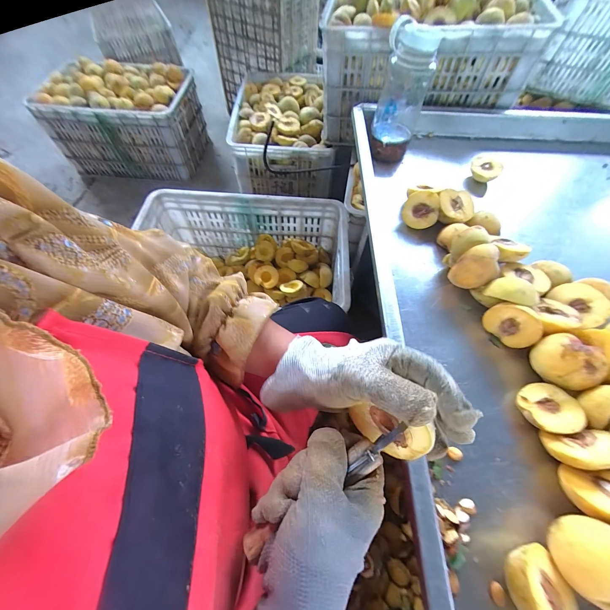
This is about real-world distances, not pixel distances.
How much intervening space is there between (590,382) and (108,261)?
51.7 centimetres

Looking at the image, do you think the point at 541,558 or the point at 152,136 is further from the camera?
the point at 152,136

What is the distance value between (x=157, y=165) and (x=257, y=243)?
2.236 feet

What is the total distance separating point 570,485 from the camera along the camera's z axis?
0.954 feet

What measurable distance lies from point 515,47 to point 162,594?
102.9cm

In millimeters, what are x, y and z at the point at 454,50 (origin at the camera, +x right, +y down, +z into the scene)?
(349, -592, 627)

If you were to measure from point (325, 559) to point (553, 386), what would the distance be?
0.371 m

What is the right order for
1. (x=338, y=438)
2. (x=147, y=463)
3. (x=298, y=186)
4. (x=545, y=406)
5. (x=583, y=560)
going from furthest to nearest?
(x=298, y=186)
(x=545, y=406)
(x=583, y=560)
(x=338, y=438)
(x=147, y=463)

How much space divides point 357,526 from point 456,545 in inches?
7.43

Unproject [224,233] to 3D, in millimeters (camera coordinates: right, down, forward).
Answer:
(-251, -224, 840)

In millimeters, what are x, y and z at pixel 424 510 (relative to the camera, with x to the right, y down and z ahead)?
(114, 195, 256)

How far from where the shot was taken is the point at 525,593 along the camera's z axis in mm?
238

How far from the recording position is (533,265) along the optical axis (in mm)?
452

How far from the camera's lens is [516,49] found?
615 millimetres

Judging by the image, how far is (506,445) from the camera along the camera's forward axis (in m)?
0.336

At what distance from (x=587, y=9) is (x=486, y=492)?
1.459 m

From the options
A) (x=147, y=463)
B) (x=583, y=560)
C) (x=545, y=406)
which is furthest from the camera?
(x=545, y=406)

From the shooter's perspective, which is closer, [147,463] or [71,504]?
[71,504]

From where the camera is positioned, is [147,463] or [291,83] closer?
[147,463]

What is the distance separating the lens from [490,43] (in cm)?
61.9

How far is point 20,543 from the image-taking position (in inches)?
3.83

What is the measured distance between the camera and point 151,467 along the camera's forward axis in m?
0.146

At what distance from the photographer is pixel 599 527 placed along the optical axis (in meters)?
0.261
